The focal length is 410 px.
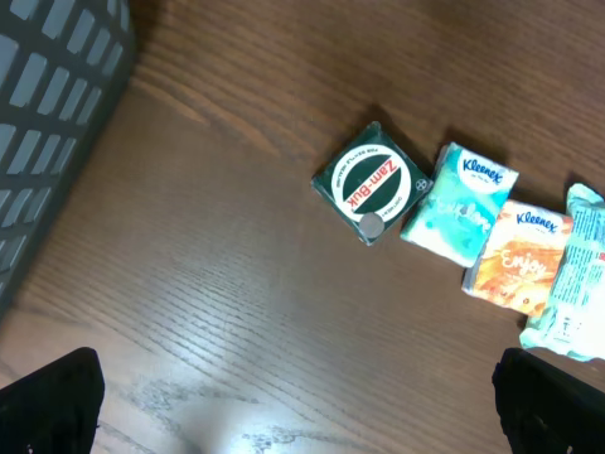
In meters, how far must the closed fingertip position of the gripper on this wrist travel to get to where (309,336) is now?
0.228

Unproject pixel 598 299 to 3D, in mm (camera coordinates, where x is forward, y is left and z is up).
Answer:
(283, -203, -50)

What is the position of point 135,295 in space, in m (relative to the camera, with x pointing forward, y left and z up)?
(0.315, 0.130, -0.054)

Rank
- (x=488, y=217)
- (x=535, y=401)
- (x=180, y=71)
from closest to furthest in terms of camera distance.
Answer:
(x=535, y=401), (x=488, y=217), (x=180, y=71)

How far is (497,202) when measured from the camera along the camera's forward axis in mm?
283

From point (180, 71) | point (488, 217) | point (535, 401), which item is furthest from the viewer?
point (180, 71)

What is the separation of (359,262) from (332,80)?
0.139 metres

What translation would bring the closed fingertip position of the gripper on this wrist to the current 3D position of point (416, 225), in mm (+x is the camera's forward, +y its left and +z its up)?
(189, -82, 35)

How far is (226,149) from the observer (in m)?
0.309

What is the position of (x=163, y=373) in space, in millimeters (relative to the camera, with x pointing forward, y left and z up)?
(319, 110, -116)

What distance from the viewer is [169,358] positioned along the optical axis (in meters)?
0.318

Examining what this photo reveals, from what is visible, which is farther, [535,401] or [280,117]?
[280,117]

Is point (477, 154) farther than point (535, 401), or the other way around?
point (477, 154)

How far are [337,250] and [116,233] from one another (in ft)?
0.559

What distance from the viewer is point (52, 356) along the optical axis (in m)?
0.318

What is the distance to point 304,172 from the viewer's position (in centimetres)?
31.0

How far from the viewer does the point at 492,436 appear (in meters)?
0.323

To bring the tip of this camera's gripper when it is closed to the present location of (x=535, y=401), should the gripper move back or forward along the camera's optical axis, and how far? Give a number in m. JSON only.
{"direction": "back", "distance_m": 0.017}

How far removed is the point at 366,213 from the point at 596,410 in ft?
0.739

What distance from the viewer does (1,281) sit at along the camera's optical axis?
10.71 inches

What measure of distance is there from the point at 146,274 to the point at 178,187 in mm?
72

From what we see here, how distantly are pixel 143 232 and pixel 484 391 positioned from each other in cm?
29.3

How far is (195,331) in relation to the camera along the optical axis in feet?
1.041

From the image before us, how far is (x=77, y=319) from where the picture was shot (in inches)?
12.46

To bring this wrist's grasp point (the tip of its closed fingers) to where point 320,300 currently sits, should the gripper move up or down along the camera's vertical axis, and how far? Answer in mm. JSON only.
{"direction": "down", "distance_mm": 23}

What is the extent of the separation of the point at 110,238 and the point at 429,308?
252mm
